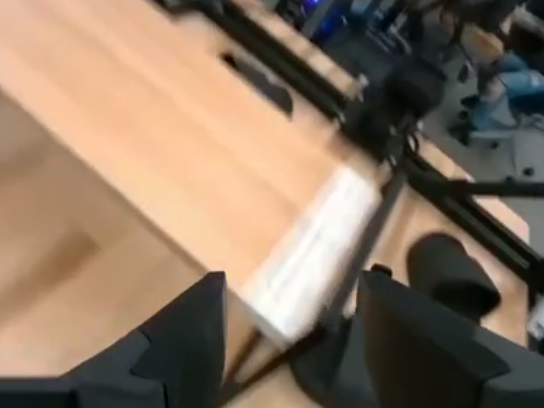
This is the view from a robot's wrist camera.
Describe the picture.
A blurry, tilted view past black gripper fingers shows a light wooden table with a white rectangular object, a black cylindrical object and black bars, with a cluttered room behind.
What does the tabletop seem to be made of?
Light-coloured wood
How far does the spot located at (125, 110) lie from the point of view of this shot? A rough figure will do. Write numbers in words.
Three hundred twenty-six millimetres
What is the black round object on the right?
It looks like a black cylindrical cup or container lying tilted on the table.
